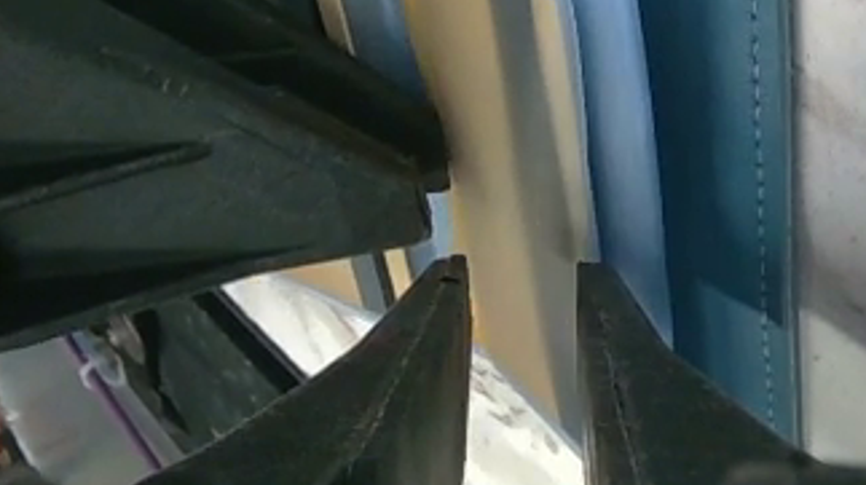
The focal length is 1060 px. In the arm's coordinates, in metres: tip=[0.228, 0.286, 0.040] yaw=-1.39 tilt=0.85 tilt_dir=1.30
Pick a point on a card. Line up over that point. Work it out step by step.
Card: pixel (489, 89)
Where the gripper would land: (589, 244)
Error right in the image ≈ -0.022 m
Error up in the image ≈ 0.017 m
Image right, in the arm's axes = (cos(yaw), sin(yaw)) = (cos(-1.39), sin(-1.39)) = (0.180, -0.984)
Image up, in the arm's axes = (-sin(yaw), cos(yaw)) = (0.984, 0.180)
Move = error right · image right + error up · image up = -0.022 · (0.180, -0.984) + 0.017 · (0.984, 0.180) = (0.013, 0.025) m
Target = tip + move = (0.228, 0.286) + (0.013, 0.025) = (0.241, 0.311) m
Length of the move = √(0.013² + 0.025²) = 0.028 m
Lined up before the move (within 0.02 m)? 0.028 ≥ 0.02, so no
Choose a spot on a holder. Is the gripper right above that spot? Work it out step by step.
Holder: pixel (730, 113)
Where the gripper would land: (589, 244)
Error right in the image ≈ 0.017 m
Error up in the image ≈ 0.024 m
Image right, in the arm's axes = (cos(yaw), sin(yaw)) = (cos(-1.39), sin(-1.39)) = (0.180, -0.984)
Image up, in the arm's axes = (-sin(yaw), cos(yaw)) = (0.984, 0.180)
Move = error right · image right + error up · image up = 0.017 · (0.180, -0.984) + 0.024 · (0.984, 0.180) = (0.027, -0.012) m
Target = tip + move = (0.228, 0.286) + (0.027, -0.012) = (0.255, 0.274) m
Length of the move = √(0.027² + (-0.012)²) = 0.030 m
Lined up (within 0.02 m)? 0.030 ≥ 0.02, so no
